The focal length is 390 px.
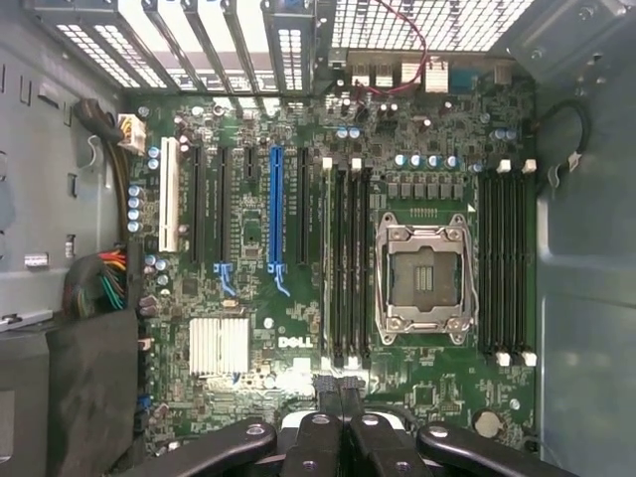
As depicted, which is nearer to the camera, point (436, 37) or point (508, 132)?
point (436, 37)

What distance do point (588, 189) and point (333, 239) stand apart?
7.14 inches

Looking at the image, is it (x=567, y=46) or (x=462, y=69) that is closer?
(x=567, y=46)

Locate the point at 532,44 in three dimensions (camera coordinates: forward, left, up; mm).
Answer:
(249, -138, 128)

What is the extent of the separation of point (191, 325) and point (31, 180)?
14.4cm

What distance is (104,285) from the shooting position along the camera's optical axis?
26.9 centimetres

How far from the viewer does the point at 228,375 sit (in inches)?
12.04

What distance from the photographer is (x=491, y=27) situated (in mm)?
249

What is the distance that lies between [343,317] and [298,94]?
17.9 cm

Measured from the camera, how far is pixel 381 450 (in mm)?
84

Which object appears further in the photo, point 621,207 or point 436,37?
point 436,37

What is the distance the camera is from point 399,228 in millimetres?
309

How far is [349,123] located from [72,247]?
0.716ft

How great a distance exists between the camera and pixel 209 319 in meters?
0.302

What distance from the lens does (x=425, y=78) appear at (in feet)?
0.941

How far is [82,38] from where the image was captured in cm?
22.7

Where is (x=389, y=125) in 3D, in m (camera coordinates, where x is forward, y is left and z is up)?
(0.305, -0.056, 0.092)

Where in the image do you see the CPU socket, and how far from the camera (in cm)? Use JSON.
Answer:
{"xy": [424, 277], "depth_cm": 31.0}
